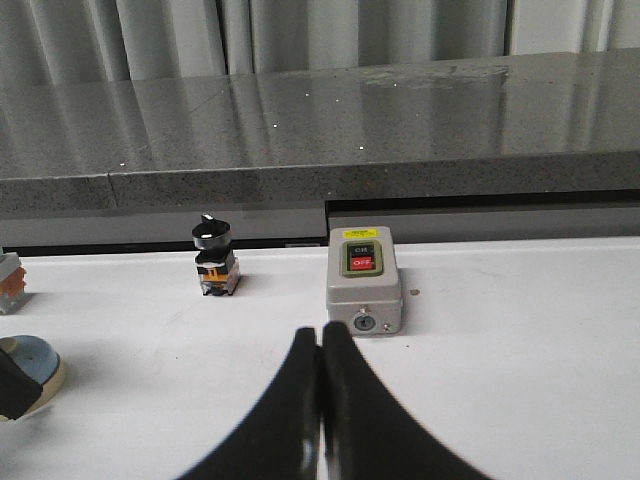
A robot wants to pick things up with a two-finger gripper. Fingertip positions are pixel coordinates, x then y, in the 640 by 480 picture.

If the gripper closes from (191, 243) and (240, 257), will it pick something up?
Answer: Yes

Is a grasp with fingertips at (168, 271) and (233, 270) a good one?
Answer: No

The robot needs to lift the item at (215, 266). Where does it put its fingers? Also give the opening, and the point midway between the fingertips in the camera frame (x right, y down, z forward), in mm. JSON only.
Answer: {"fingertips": [[185, 252], [244, 249]], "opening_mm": 55, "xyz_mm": [-95, 21, 457]}

